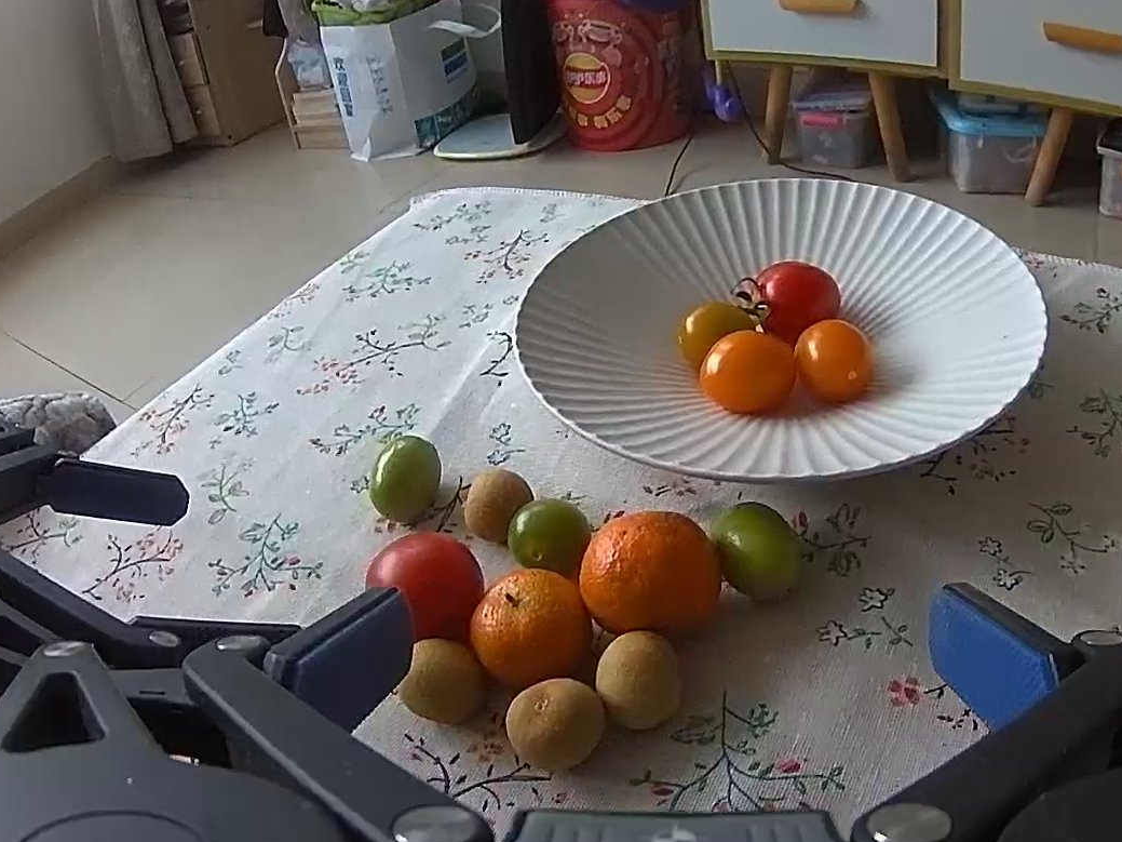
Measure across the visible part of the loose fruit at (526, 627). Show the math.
Physical size ≈ 3.5 cm
Edges: (470, 642), (587, 611)
Size in the image = √((587 - 470)² + (642 - 611)²) = 121 px
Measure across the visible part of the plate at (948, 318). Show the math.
Physical size ≈ 20.1 cm
Edges: (514, 331), (1048, 331)
Size in the image = 1048 - 514 = 534 px
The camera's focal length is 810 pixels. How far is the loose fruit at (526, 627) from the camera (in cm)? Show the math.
Distance = focal length × physical size / size in the image = 810 × 3.5 / 121 = 23.4 cm
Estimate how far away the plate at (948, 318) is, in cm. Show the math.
Distance = focal length × physical size / size in the image = 810 × 20.1 / 534 = 30.5 cm
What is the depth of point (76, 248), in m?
1.52
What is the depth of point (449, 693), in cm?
21.4
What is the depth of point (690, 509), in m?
0.28
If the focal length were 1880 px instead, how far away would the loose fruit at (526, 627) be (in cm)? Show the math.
Distance = focal length × physical size / size in the image = 1880 × 3.5 / 121 = 54.4 cm
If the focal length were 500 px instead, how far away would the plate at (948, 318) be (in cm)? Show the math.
Distance = focal length × physical size / size in the image = 500 × 20.1 / 534 = 18.8 cm
